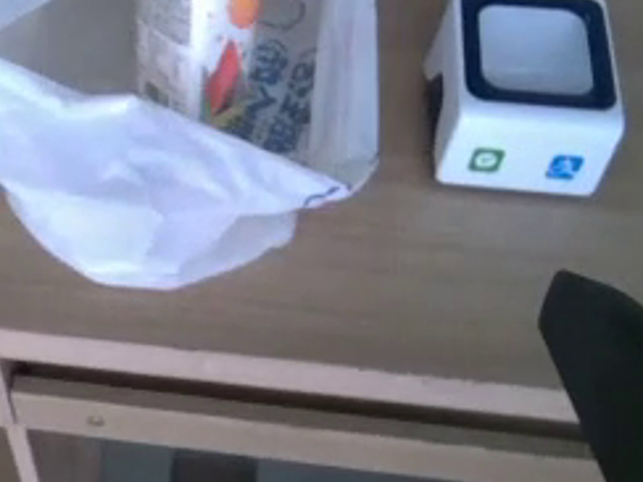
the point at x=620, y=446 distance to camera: 11.9 centimeters
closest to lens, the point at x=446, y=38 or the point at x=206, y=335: the point at x=206, y=335
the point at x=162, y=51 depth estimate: 51.5 centimeters
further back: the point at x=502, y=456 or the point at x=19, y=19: the point at x=502, y=456
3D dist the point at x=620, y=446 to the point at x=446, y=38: 48.4 centimeters
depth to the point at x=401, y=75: 63.3 centimeters
